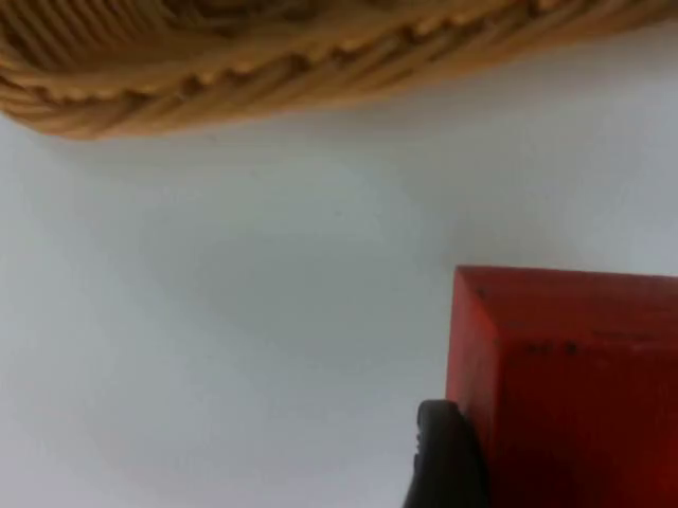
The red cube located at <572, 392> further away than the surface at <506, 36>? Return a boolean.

false

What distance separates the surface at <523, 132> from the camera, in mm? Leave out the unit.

197

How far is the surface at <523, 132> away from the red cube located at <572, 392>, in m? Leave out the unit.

0.122

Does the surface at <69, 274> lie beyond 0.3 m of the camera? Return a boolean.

false

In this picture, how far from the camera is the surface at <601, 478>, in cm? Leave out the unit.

9.4

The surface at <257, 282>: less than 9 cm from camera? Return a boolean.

false

